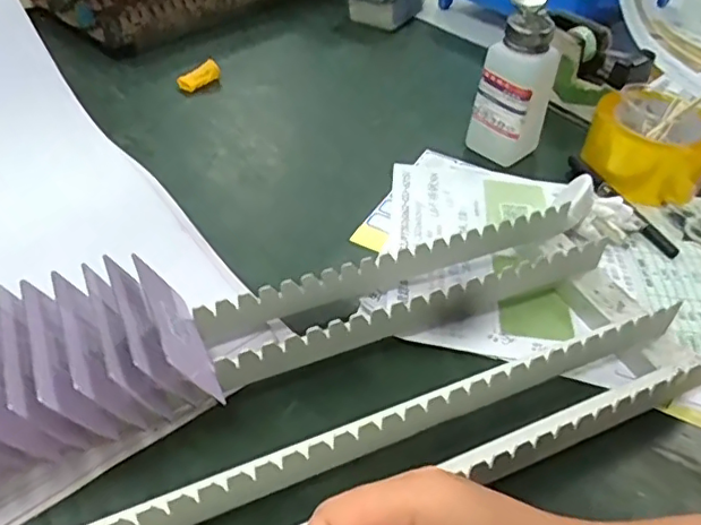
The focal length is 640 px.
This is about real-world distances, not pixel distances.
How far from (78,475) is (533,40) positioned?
45.2cm

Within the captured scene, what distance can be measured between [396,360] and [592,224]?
206mm

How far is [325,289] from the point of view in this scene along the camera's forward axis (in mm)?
414

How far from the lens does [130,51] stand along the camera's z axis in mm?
697

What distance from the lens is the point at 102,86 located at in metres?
0.641

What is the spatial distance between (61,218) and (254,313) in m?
0.176

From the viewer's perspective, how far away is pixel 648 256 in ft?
1.648

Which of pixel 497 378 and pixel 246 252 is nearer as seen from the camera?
pixel 497 378

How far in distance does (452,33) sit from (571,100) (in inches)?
7.97

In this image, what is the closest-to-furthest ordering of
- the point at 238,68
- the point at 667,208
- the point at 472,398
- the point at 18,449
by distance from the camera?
the point at 18,449, the point at 472,398, the point at 667,208, the point at 238,68

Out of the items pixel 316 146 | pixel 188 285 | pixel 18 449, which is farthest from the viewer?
pixel 316 146

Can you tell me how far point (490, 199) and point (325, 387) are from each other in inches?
9.38

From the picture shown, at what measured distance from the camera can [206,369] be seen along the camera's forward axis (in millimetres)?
352

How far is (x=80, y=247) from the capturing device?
462 millimetres

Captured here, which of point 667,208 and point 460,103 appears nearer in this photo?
point 667,208

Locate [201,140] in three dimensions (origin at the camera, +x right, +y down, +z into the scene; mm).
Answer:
(-136, -111, 590)

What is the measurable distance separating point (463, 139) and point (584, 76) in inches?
6.28

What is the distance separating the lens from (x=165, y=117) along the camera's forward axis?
2.010ft

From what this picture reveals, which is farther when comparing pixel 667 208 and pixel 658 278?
pixel 667 208

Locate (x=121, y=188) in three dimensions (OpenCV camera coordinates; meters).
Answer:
(-0.169, -0.055, 0.479)

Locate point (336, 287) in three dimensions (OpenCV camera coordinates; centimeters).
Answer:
(-0.9, 1.7, 41.8)

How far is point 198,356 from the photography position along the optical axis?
13.84 inches

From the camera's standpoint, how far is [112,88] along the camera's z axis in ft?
2.106
